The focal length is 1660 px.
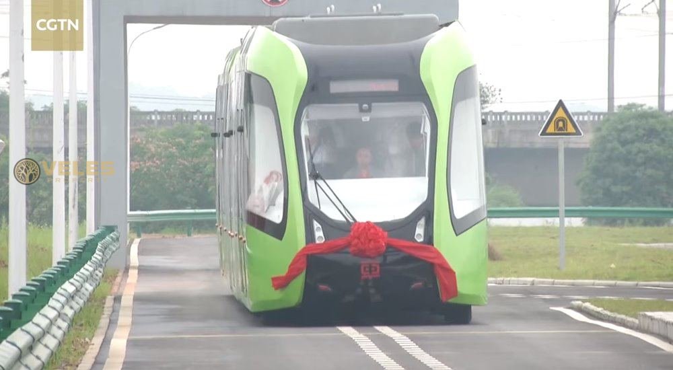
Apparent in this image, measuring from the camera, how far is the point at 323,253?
17531 millimetres

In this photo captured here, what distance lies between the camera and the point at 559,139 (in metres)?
28.5

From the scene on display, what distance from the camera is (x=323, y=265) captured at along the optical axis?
17578 mm

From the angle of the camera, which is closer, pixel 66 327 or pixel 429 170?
pixel 66 327

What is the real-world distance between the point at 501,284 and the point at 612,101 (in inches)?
1468

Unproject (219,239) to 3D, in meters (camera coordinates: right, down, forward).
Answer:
(-1.84, 0.86, 26.14)

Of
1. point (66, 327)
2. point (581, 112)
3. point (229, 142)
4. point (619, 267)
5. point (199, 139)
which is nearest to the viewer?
point (66, 327)

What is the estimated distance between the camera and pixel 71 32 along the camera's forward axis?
98.7 ft

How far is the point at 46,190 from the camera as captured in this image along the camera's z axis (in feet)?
188

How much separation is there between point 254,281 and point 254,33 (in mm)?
2977

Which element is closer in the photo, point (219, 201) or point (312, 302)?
point (312, 302)

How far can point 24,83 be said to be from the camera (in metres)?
20.4

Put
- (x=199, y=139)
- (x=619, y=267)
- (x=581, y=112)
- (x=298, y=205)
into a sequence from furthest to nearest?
(x=581, y=112) → (x=199, y=139) → (x=619, y=267) → (x=298, y=205)

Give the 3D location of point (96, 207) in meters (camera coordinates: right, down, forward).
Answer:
(-5.52, 0.52, 38.09)

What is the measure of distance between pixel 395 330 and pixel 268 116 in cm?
272

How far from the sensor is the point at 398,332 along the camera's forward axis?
1738 centimetres

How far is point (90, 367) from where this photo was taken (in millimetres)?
14195

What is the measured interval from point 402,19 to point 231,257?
182 inches

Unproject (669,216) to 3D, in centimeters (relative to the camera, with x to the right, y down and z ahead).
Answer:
(785, 74, 3897)

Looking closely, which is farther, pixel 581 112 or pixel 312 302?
pixel 581 112

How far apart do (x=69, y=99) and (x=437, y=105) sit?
17.3 metres

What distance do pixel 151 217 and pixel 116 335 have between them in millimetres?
24831

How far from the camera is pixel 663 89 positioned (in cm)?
6294
